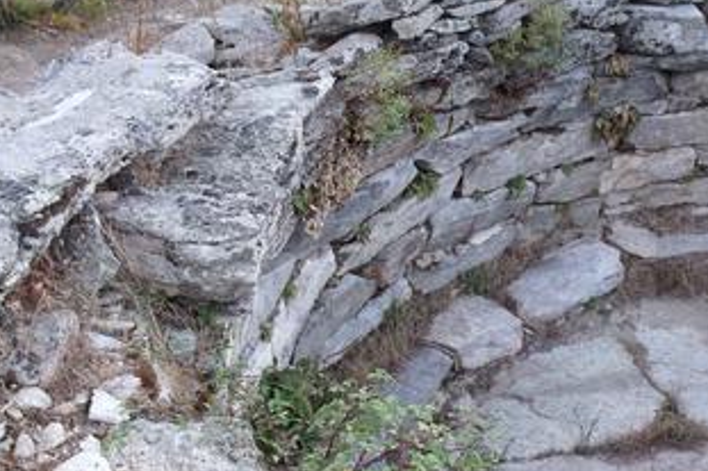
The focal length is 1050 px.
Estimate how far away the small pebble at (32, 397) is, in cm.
267.6
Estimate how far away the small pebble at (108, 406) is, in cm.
276.8
